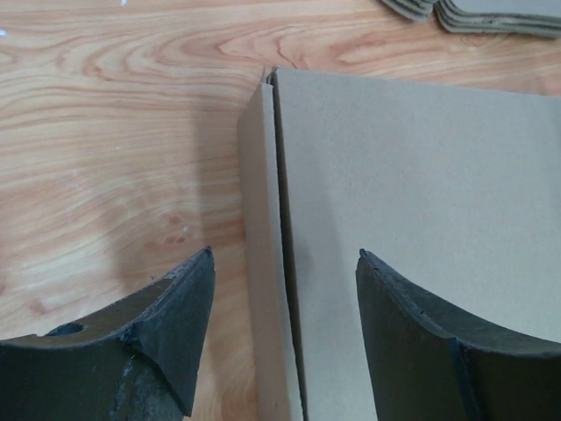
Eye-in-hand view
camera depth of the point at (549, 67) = 13.7 in.
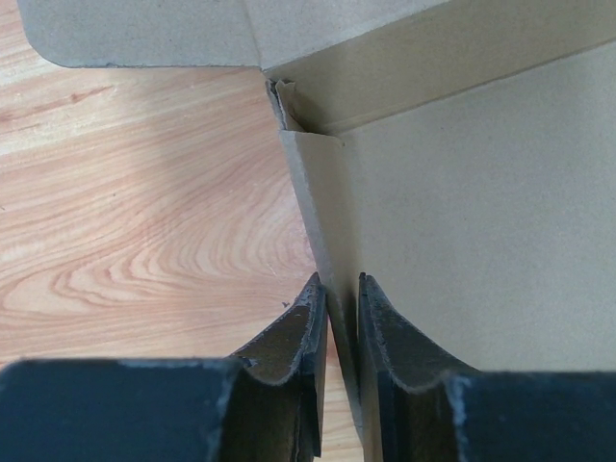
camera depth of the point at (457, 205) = 6.7 in.
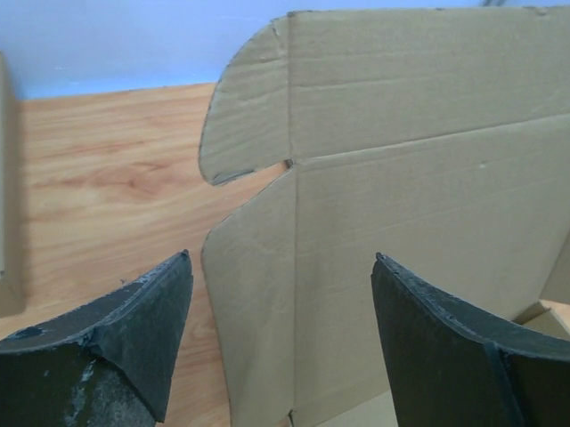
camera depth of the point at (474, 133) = 7.9 in.
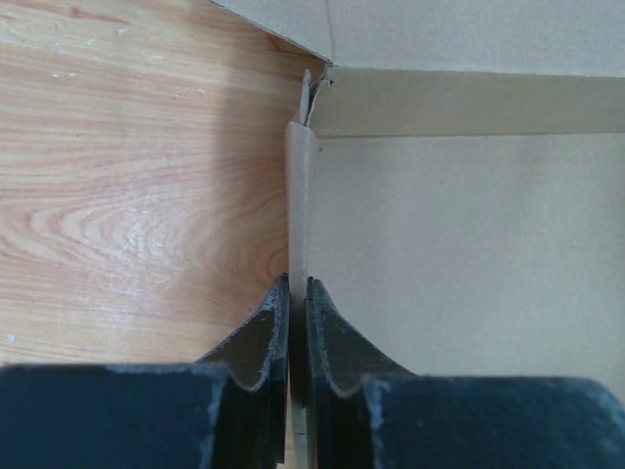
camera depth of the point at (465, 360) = 8.3 in.
